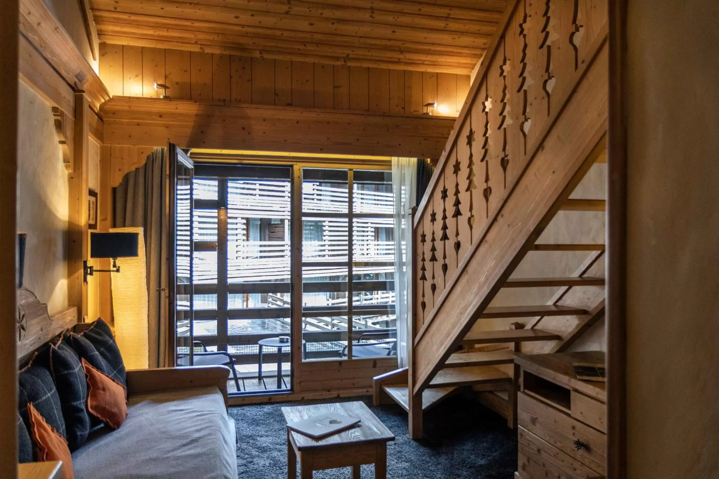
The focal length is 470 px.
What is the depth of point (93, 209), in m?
3.535
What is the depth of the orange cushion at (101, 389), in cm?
255.7
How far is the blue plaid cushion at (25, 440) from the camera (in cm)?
170.6
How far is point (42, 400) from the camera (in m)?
2.055
